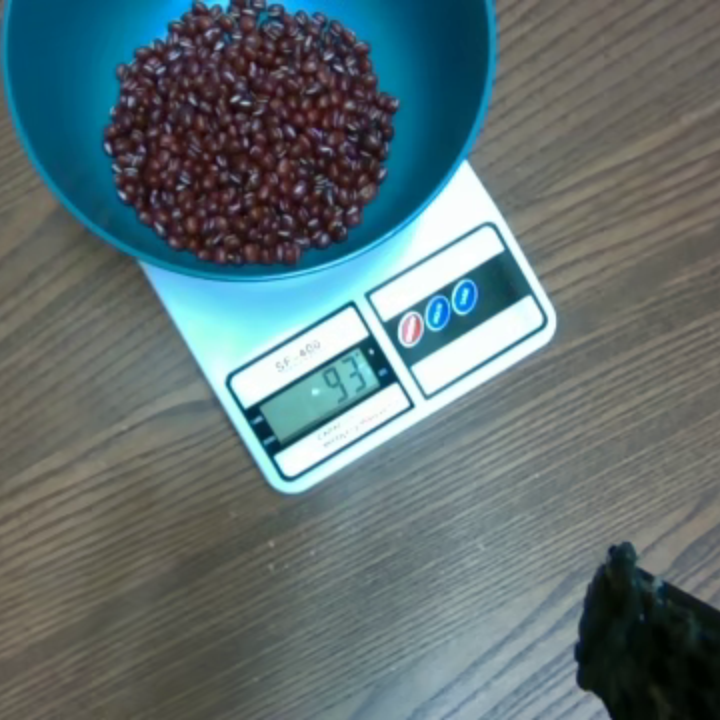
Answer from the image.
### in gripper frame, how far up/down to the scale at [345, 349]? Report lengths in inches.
The TCP, moving up or down in gripper coordinates to center on the scale at [345, 349], needs to go 2 in down.

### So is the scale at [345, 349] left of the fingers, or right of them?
Horizontally, the scale at [345, 349] is offset from the gripper to the right.

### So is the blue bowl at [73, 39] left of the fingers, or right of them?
Horizontally, the blue bowl at [73, 39] is offset from the gripper to the left.

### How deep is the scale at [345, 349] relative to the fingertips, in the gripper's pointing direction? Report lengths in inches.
Projected onto the approach axis, the distance from the fingertips to the scale at [345, 349] comes to 8 in.

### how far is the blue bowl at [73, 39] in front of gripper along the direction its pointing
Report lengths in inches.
Ignoring sideways offset, the blue bowl at [73, 39] is ahead of the fingertips along the gripper's axis by 8 in.

